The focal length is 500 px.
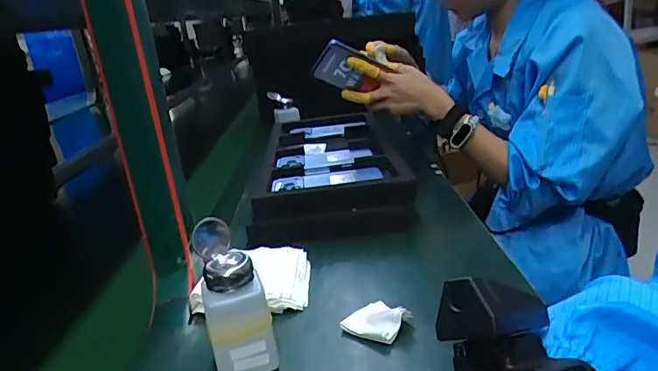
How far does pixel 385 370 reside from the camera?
423 mm

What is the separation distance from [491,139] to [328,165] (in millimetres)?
259

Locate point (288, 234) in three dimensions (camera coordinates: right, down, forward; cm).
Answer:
(-5.5, 6.6, 68.1)

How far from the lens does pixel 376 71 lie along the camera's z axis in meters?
0.810

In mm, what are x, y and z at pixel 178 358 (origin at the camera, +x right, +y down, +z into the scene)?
(-137, 157, 458)

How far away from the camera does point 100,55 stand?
0.453m

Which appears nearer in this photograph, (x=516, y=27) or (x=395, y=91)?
(x=516, y=27)

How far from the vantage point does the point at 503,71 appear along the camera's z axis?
77.4 centimetres

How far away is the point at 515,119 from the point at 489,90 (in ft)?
0.242

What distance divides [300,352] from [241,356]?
0.065 metres

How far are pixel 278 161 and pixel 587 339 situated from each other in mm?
633

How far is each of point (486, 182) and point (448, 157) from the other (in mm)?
341

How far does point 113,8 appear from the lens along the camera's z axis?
1.441 feet

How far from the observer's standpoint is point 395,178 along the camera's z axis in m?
0.651

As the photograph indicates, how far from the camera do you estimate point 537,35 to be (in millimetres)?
725

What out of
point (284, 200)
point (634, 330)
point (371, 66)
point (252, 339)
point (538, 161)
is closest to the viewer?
point (634, 330)

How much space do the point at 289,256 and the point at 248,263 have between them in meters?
0.180

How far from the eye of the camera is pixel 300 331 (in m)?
0.489

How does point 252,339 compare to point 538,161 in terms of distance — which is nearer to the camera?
point 252,339

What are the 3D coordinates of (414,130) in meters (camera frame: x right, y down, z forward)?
(0.175, -0.112, 1.034)

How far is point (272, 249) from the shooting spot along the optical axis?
1.950 ft

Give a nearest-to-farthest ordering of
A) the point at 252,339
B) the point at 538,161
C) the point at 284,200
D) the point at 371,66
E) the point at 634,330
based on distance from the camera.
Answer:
the point at 634,330, the point at 252,339, the point at 284,200, the point at 538,161, the point at 371,66

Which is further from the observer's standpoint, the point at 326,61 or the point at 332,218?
the point at 326,61
